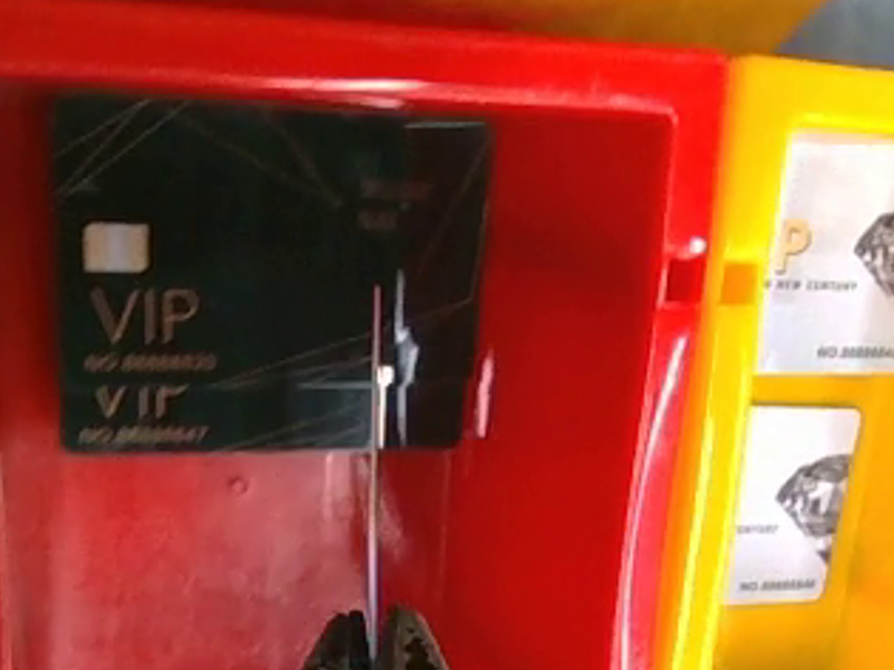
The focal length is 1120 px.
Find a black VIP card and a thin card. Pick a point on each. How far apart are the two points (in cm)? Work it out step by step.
Black VIP card: pixel (236, 237), depth: about 21.2 cm
Thin card: pixel (798, 449), depth: about 28.6 cm
Difference across the image: about 14.0 cm
Depth difference = 28.6 - 21.2 = 7.4 cm
Straight-line distance = sqrt(difference across the image^2 + depth difference^2) = sqrt(14.0^2 + 7.4^2) = 15.8 cm
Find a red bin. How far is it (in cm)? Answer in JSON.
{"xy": [123, 606], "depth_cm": 24.2}
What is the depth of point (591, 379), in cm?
19.5
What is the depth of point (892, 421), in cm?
28.7
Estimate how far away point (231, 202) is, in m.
0.210
